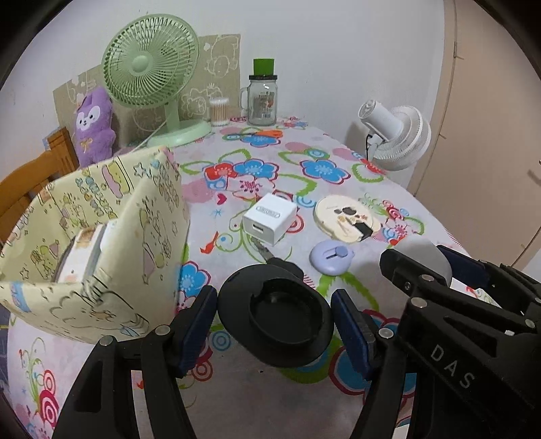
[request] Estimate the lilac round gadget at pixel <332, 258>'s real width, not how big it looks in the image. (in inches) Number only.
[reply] 1.5
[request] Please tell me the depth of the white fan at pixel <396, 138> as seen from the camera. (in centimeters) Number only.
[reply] 58.9
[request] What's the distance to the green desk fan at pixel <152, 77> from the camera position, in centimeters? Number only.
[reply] 25.2
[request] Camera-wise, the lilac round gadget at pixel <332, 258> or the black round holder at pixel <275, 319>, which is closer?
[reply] black round holder
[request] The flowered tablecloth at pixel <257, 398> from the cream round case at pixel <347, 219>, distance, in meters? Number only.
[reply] 0.200
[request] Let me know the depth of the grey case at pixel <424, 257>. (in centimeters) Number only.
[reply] 11.3
